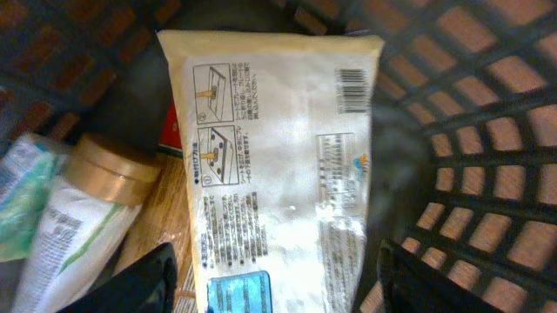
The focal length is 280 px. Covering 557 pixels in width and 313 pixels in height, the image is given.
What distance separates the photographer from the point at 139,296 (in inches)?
2.93

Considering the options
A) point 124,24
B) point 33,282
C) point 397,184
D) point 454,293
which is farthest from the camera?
point 397,184

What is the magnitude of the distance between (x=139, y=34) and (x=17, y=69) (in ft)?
0.247

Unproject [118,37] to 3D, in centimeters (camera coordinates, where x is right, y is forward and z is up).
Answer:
(-10.5, 18.3, 7.8)

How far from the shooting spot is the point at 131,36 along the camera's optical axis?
191 millimetres

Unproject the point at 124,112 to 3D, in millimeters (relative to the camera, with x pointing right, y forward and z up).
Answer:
(-114, 206, 33)

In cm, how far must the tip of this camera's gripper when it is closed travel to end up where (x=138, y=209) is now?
12.1

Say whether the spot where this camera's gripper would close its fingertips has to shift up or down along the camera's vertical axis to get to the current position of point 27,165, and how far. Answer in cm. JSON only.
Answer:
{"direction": "up", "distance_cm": 2.9}

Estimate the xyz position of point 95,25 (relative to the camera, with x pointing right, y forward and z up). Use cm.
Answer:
(-10.8, 16.4, 7.7)

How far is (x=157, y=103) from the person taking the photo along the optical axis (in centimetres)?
21.2

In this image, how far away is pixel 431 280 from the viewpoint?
69 millimetres

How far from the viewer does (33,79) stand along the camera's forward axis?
6.03 inches

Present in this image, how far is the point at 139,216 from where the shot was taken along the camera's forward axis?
18.3 cm

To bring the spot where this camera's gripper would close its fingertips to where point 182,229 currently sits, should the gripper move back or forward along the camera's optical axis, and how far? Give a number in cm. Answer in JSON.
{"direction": "forward", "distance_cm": 8.6}

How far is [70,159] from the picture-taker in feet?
0.531

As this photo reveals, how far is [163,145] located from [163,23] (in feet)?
0.294

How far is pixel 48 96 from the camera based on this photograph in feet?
0.540

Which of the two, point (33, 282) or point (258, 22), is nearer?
point (33, 282)

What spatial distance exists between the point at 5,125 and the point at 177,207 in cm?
10.2

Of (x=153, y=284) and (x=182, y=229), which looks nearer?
(x=153, y=284)

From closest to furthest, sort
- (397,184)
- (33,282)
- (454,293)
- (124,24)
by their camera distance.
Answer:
(454,293)
(33,282)
(124,24)
(397,184)

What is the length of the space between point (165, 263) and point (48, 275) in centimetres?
11.8

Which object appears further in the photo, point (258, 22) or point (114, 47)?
point (258, 22)

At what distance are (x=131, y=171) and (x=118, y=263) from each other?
2.69 inches

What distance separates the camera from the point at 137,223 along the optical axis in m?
0.184

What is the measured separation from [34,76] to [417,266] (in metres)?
0.201

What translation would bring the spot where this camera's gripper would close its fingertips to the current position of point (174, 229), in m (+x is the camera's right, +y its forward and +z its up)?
(-0.067, 0.087, -0.013)
